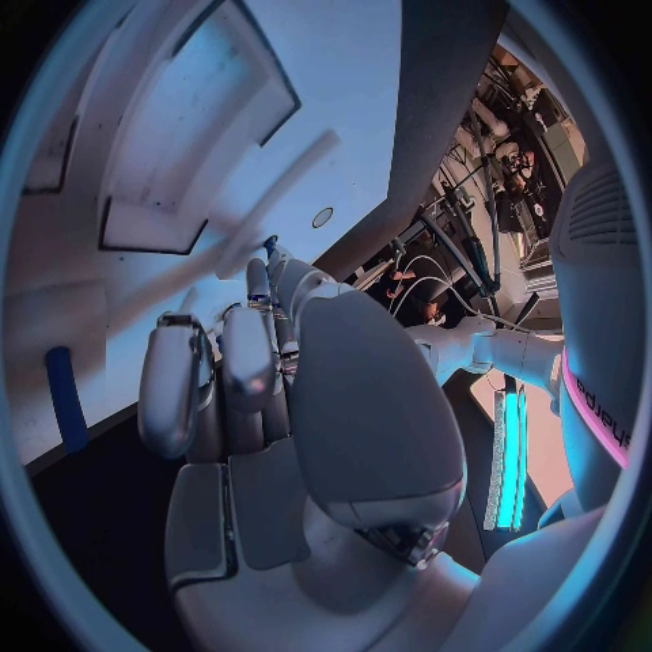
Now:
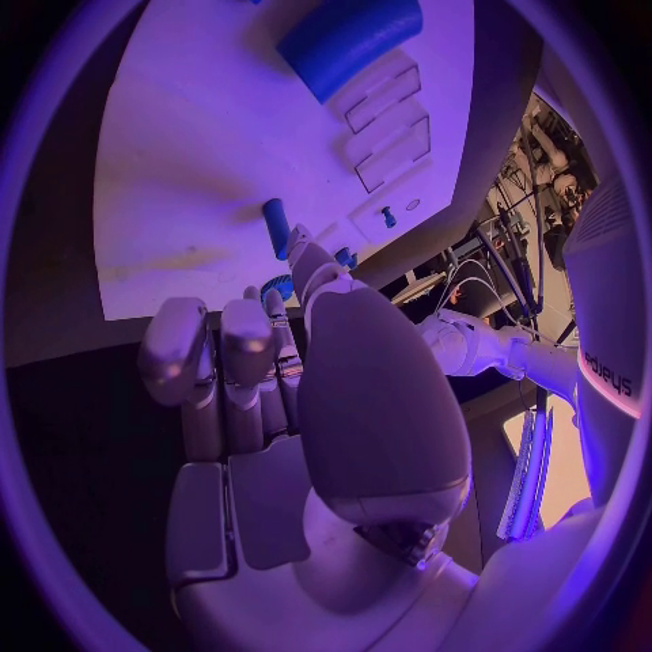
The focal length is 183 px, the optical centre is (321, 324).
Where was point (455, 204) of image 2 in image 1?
[393, 197]
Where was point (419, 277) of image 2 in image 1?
[367, 269]
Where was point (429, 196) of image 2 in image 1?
[350, 196]
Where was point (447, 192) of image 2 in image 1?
[379, 183]
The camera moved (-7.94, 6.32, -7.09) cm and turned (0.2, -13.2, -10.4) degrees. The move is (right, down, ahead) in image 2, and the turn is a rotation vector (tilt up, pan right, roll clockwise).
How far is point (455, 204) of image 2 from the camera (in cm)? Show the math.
Match in image 1: (393, 197)
Lens distortion: too large to triangulate
Estimated depth ≈ 27.1 cm
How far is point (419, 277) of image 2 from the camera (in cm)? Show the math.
Match in image 1: (367, 269)
Lens distortion: too large to triangulate
Estimated depth ≈ 156.5 cm
